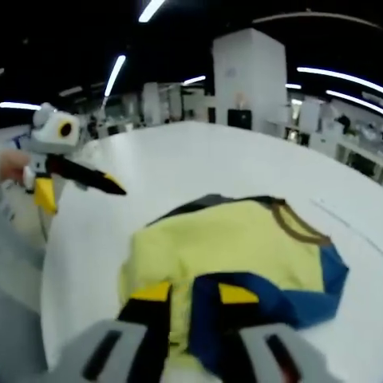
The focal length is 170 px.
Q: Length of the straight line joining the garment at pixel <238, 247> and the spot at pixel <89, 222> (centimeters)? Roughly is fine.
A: That's roughly 29 centimeters.
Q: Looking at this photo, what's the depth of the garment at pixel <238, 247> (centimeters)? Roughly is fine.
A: 22 centimeters.
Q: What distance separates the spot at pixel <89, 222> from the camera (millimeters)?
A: 299 millimeters or so.
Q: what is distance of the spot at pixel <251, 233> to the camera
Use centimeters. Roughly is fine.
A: Around 25 centimeters.
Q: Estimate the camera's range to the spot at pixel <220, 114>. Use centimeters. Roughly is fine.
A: Depth: 297 centimeters.
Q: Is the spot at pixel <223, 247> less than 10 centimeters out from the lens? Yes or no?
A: no
